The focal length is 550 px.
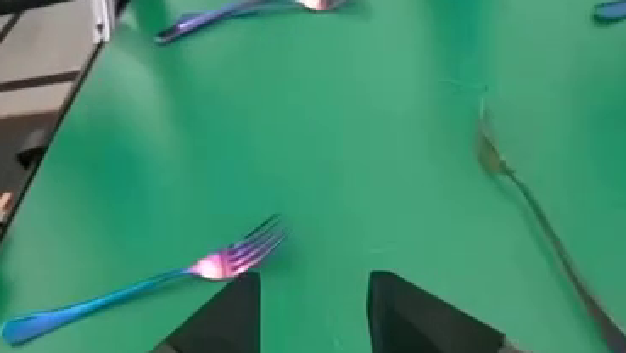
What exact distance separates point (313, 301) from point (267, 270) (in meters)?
0.04

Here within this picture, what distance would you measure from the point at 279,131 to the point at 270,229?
100 millimetres

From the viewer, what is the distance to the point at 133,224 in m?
0.39

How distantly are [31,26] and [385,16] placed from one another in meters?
2.71

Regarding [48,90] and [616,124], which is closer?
[616,124]

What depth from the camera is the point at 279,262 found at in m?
0.34

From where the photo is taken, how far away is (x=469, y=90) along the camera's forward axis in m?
0.41

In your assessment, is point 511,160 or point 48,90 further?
point 48,90

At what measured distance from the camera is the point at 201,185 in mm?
399

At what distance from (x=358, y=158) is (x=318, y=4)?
208 mm

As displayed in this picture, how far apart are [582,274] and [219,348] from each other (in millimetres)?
277

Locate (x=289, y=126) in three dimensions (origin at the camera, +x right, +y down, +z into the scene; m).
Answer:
(-0.019, -0.038, 0.424)

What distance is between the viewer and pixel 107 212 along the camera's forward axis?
399 mm

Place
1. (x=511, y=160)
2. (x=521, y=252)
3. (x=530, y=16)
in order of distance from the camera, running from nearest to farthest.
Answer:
(x=521, y=252) → (x=511, y=160) → (x=530, y=16)

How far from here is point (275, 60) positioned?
48.6cm

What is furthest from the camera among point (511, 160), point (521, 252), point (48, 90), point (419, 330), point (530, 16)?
point (48, 90)

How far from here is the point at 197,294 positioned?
1.103ft

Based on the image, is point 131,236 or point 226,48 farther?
point 226,48

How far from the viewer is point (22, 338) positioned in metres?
0.34

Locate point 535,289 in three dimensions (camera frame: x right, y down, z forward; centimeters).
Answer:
(11.6, 6.0, 29.8)

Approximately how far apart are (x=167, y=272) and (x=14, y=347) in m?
0.11

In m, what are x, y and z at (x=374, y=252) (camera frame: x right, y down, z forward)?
(0.036, 0.046, 0.333)

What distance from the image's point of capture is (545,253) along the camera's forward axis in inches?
12.21
